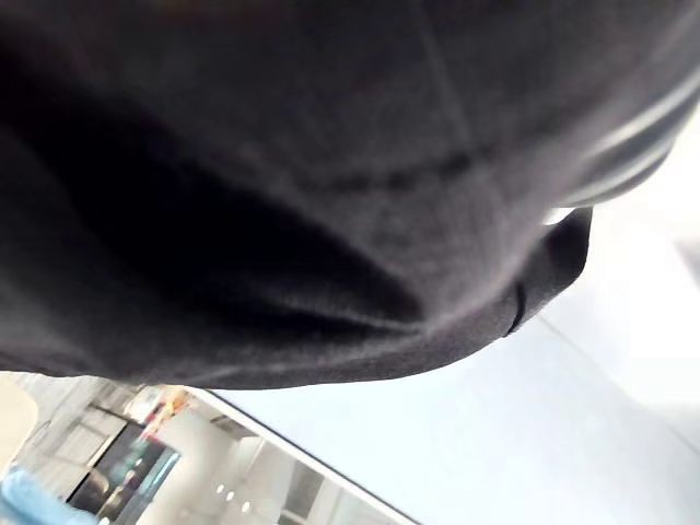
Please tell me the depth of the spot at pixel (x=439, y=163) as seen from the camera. 7.7 cm.
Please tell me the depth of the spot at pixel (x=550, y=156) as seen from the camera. 8.5 cm.
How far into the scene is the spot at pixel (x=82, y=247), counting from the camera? 6.6 cm.
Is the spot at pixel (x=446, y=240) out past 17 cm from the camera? Nope.
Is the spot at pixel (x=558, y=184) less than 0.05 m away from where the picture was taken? Nope.
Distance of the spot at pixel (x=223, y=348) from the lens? 8.3 cm.
